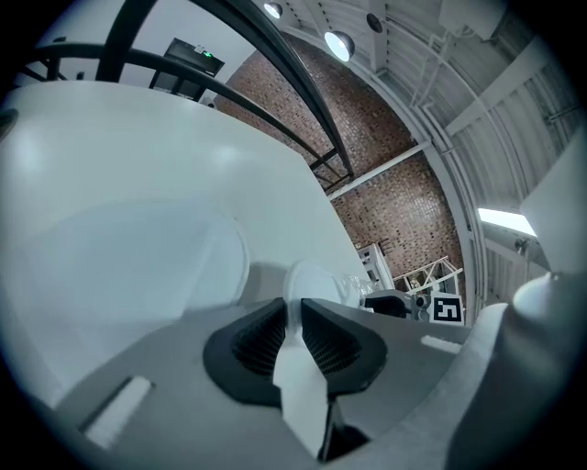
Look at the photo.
Which one's nearer, pixel column 332, row 178 or pixel column 274, row 151?
Pixel column 274, row 151
Which one's nearer, pixel column 314, row 147 or pixel column 347, row 130?
Pixel column 347, row 130
Estimate the real-world distance between pixel column 360, row 126 and pixel column 331, row 179.
4.3 ft
What's the z-distance of pixel column 331, row 179 from the camera?
9.3 ft
From where this photo was taken, how far away is pixel column 360, row 126?
7.5 ft
